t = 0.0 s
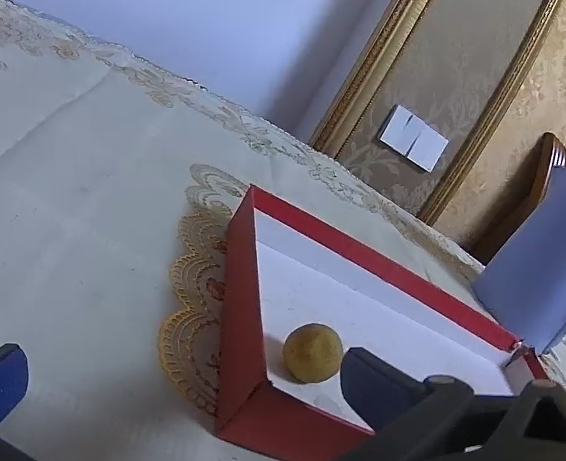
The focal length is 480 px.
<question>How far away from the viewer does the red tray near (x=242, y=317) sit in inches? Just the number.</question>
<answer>8.2</answer>
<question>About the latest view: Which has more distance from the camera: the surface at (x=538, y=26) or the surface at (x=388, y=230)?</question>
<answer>surface at (x=538, y=26)</answer>
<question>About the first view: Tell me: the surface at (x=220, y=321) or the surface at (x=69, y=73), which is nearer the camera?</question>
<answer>surface at (x=220, y=321)</answer>
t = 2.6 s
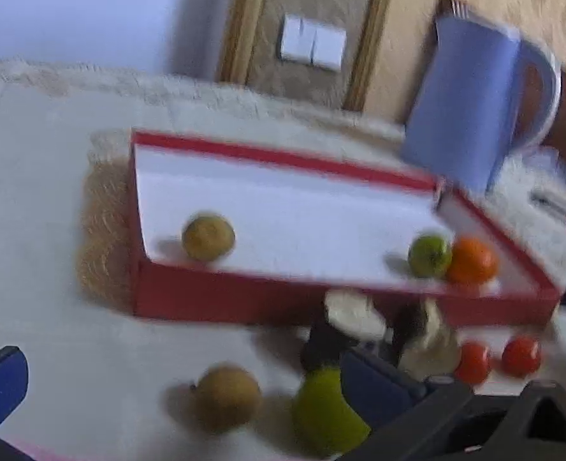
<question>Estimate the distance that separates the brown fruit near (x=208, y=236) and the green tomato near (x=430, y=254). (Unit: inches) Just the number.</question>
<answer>6.3</answer>
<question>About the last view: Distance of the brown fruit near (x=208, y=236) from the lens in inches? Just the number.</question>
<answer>10.5</answer>
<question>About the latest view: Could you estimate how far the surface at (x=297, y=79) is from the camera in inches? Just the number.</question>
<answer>42.4</answer>
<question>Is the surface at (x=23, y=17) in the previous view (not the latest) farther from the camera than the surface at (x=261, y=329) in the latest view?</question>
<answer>Yep.</answer>
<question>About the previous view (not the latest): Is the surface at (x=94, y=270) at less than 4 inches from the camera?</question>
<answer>Nope.</answer>
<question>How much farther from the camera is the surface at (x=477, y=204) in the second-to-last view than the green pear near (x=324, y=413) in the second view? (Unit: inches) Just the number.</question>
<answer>41.7</answer>
